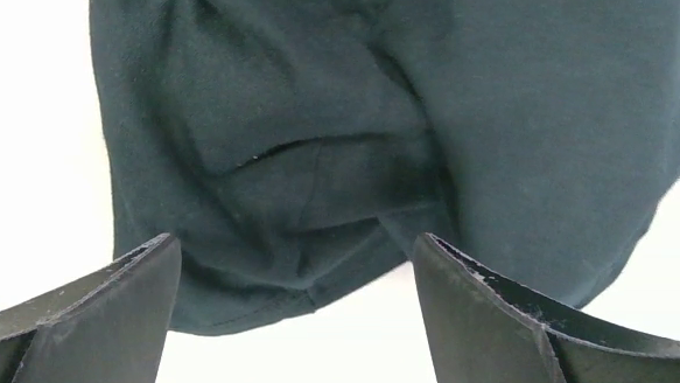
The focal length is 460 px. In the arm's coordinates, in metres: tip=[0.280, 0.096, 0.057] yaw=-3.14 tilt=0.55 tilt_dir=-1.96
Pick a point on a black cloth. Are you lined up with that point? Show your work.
Black cloth: at (334, 83)
Spot straight below the gripper: (275, 205)
Error right in the image ≈ 0.021 m
Error up in the image ≈ 0.048 m
Image right, in the arm's axes = (cos(yaw), sin(yaw)) = (cos(-3.14), sin(-3.14)) = (-1.000, -0.002)
Image up, in the arm's axes = (-sin(yaw), cos(yaw)) = (0.002, -1.000)
Move = error right × image right + error up × image up = 0.021 × (-1.000, -0.002) + 0.048 × (0.002, -1.000) = (-0.021, -0.048) m
Goal = tip + move = (0.280, 0.096) + (-0.021, -0.048) = (0.259, 0.048) m
Distance to move = √((-0.021)² + (-0.048)²) = 0.052 m
Lined up (within 0.02 m)? 0.052 ≥ 0.02, so no
